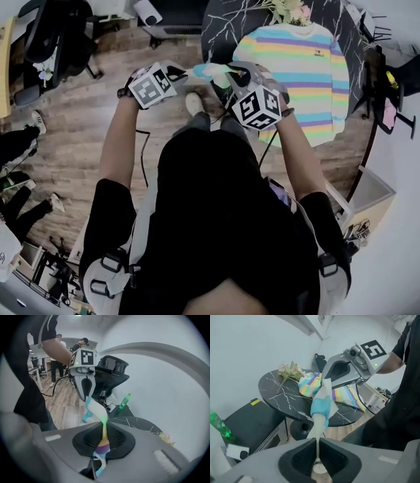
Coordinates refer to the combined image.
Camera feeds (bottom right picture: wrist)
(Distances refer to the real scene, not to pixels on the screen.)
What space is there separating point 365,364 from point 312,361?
75.40 inches

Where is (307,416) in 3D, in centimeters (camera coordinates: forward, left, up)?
(21.7, 2.5, -5.7)

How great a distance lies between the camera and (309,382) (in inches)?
17.49

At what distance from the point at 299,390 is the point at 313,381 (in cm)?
20.1

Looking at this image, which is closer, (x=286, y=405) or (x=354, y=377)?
(x=354, y=377)

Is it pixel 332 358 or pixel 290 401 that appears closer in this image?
pixel 332 358

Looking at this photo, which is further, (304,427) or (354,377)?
(304,427)

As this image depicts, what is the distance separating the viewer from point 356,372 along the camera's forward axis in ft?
0.514

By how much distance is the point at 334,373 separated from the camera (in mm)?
202

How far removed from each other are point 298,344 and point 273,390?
1.217 metres

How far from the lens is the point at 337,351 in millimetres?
1752

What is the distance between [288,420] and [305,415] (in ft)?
2.887

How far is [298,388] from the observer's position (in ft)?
1.178

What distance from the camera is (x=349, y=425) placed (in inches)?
48.21

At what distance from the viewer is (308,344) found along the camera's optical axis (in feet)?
4.179

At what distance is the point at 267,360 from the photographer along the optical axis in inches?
25.42

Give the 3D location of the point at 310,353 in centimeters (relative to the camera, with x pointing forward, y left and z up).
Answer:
(151.4, 12.2, 112.4)

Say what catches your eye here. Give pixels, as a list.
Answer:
- green bottle [215,420]
- black cabinet [252,422]
